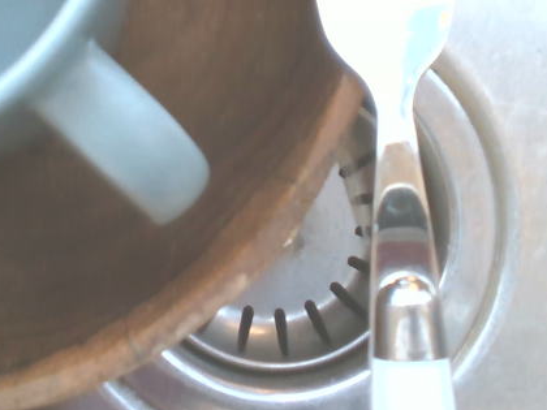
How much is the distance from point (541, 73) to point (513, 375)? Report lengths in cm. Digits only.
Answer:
8.0
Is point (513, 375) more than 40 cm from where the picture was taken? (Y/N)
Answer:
N
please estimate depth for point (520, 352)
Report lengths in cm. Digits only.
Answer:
21.3
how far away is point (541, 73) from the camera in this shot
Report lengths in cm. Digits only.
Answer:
21.3
